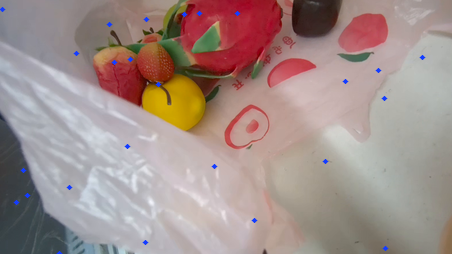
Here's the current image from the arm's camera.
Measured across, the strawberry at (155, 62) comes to 34mm.
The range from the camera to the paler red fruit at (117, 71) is 197mm.
